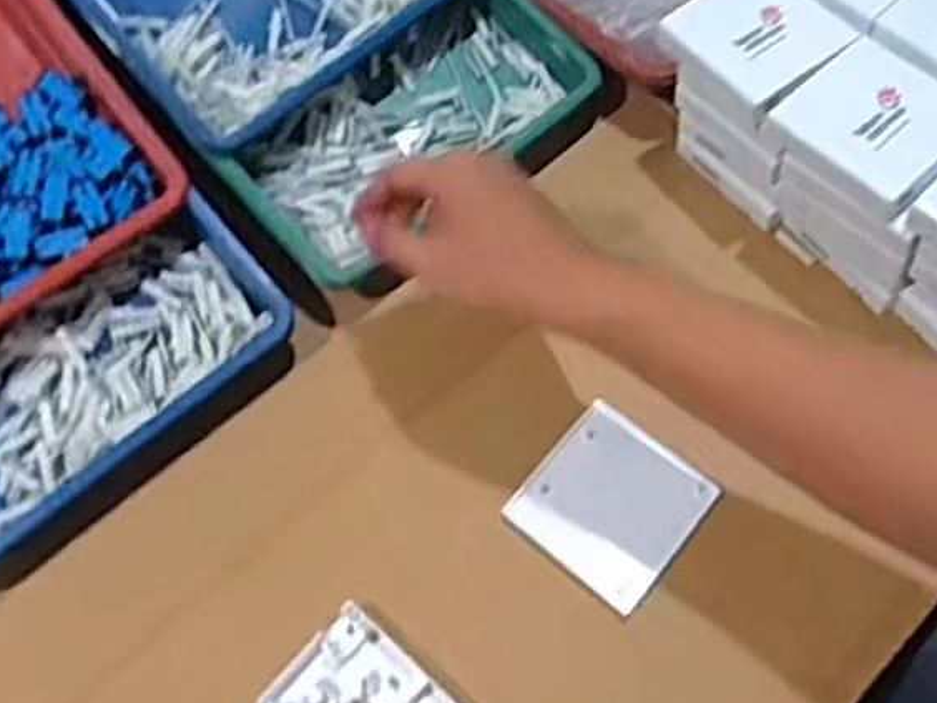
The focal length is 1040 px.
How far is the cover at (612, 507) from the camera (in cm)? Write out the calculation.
Edges: (547, 454), (676, 558)
Real size ~ 9.0 cm
Size in the image = sqrt((676 - 547)**2 + (558 - 454)**2) = 166 px
Depth = focal length * real size / size in the image = 1040 * 9.0 / 166 = 56.4 cm
